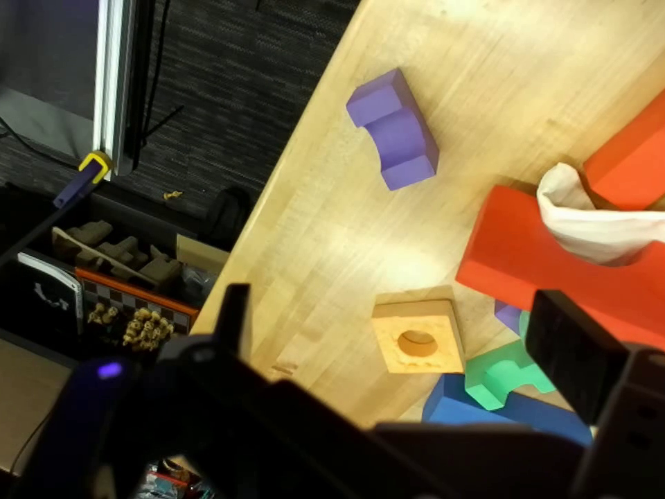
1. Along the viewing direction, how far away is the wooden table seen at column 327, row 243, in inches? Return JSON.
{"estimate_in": 19.3}
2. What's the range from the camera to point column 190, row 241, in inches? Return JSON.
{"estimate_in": 61.3}
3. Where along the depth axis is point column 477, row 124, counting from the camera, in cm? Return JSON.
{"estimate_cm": 38.9}
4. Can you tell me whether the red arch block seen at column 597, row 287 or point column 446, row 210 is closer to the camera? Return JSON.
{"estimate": "red arch block seen at column 597, row 287"}
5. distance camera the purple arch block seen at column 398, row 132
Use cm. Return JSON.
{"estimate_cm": 38.4}
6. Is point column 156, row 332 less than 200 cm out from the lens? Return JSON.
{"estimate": true}
